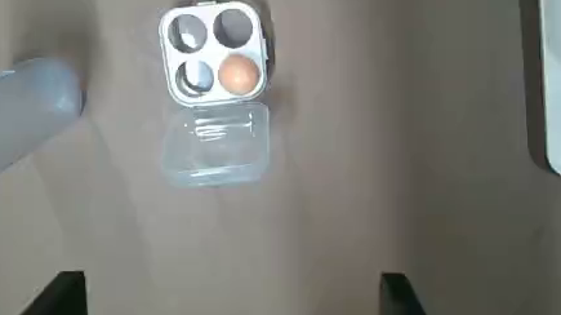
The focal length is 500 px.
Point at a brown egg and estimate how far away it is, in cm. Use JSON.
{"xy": [239, 75], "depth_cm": 49.4}
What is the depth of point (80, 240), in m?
0.61
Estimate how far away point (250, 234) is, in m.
0.59
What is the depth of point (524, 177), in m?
0.56
